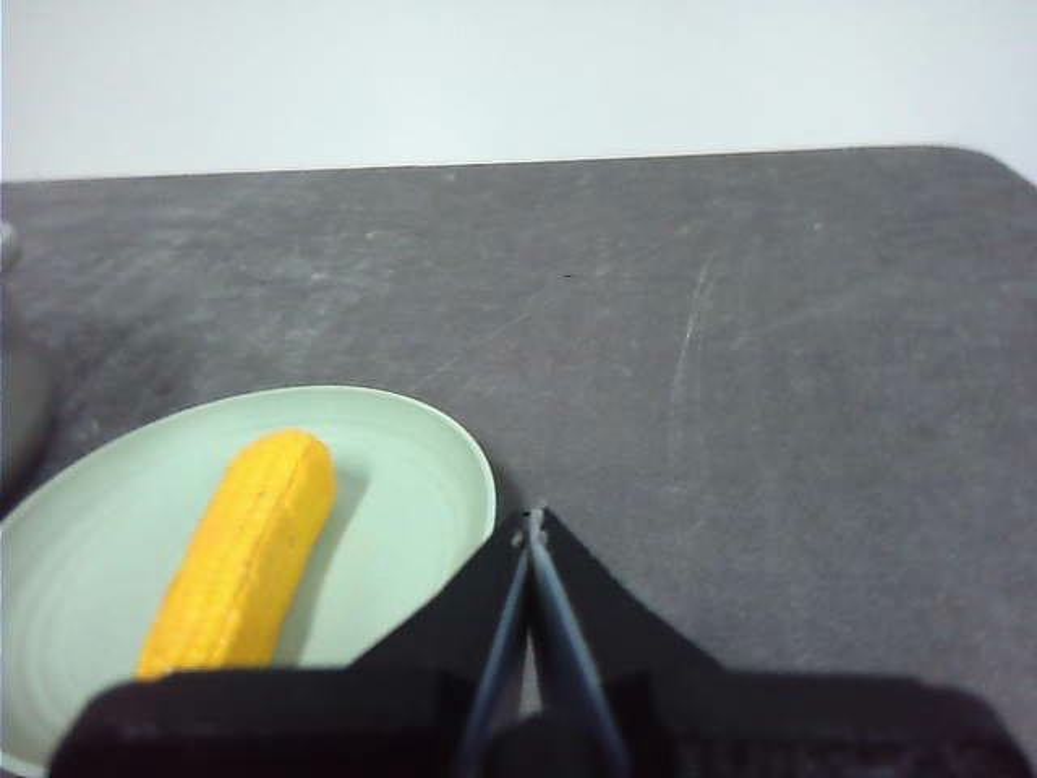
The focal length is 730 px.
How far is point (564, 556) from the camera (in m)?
0.11
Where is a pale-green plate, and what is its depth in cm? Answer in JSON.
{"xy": [413, 470], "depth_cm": 33.5}
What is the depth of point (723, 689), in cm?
5.6
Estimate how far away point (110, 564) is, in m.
0.30
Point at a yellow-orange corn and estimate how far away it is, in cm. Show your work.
Position in the image: (245, 553)
Edges: (190, 541), (297, 588)
Apparent size = sqrt((297 - 190)^2 + (588 - 541)^2) = 117 px
Real size ≈ 4.2 cm
Depth = focal length * real size / apparent size = 730 * 4.2 / 117 = 26.2 cm
